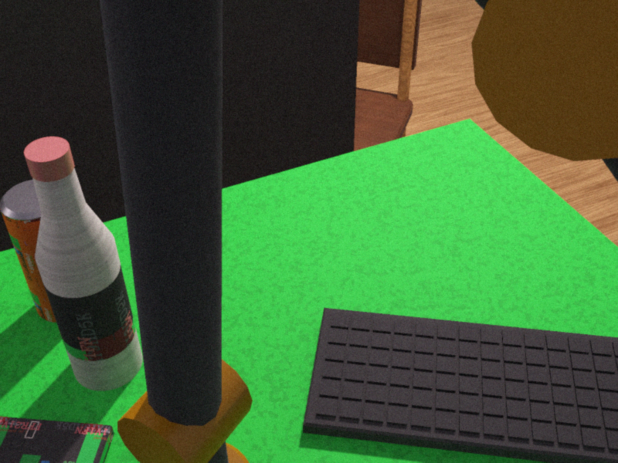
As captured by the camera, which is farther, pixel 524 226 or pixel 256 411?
pixel 524 226

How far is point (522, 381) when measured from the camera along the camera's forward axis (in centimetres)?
63.5

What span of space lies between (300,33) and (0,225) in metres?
0.54

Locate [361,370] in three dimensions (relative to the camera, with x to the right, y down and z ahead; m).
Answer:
(0.044, 0.118, 0.642)

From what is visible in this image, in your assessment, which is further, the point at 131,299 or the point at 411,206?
the point at 411,206

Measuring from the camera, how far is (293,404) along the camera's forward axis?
637 mm

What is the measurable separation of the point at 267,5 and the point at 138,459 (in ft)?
2.57

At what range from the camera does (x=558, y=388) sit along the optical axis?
62.7 centimetres

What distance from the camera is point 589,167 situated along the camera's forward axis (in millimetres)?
2375

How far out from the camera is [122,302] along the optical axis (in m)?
0.61

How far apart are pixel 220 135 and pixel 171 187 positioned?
31mm

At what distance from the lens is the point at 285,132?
49.84 inches

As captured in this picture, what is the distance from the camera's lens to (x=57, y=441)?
0.60m

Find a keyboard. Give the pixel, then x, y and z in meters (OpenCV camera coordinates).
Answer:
[465,387], at (0.130, 0.130, 0.628)

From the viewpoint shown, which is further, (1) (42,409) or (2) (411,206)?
(2) (411,206)

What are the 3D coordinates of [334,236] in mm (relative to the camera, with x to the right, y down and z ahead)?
(27, 5, 796)

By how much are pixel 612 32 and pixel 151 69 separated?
0.533ft

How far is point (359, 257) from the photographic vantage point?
77.2cm
